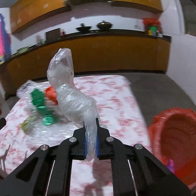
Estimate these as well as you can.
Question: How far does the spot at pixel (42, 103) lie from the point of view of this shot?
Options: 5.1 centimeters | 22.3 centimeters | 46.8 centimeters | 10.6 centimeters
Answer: 22.3 centimeters

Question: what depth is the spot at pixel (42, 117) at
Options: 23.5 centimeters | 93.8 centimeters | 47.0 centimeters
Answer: 23.5 centimeters

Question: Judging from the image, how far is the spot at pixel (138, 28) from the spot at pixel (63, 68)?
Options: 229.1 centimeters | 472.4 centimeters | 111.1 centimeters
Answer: 229.1 centimeters

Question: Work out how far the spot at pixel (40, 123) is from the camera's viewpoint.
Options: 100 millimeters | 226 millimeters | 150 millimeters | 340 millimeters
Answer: 226 millimeters

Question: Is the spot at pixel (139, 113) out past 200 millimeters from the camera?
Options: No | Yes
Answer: Yes

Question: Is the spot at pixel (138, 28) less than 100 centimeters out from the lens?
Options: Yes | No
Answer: No

